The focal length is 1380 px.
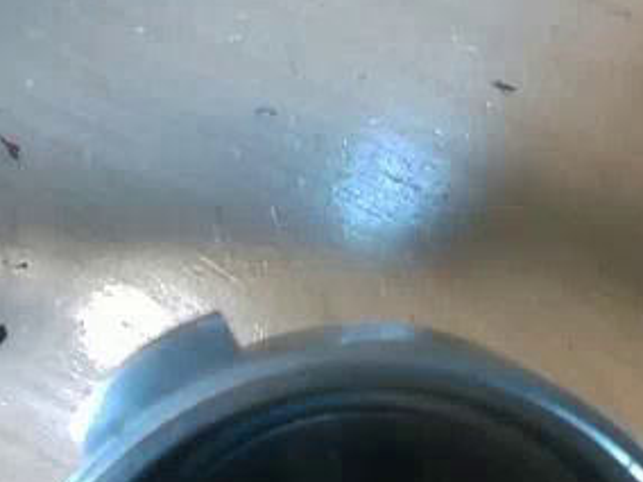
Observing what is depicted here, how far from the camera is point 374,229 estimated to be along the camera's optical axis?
0.274m

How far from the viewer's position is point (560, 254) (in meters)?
0.268

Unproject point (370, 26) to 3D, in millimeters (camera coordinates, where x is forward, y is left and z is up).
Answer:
(270, -9, 42)

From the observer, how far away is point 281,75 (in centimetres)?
27.4

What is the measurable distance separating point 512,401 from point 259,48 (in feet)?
0.568

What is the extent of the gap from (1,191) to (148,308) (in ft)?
0.126

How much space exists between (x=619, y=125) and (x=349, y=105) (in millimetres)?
52

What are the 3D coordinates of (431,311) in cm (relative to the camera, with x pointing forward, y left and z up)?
(27.3, -2.2, -1.4)

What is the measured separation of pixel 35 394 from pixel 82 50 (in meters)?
0.071

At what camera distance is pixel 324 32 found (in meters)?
0.271

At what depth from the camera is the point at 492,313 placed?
271 millimetres

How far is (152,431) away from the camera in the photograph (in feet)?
0.346

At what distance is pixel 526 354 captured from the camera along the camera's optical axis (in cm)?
27.1

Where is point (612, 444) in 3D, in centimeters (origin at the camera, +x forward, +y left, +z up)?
(10.8, -2.3, -1.6)

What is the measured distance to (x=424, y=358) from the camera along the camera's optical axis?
11.3 cm

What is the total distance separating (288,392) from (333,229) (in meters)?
0.164

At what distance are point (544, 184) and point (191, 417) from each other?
0.562ft

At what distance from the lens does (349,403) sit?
0.117 meters
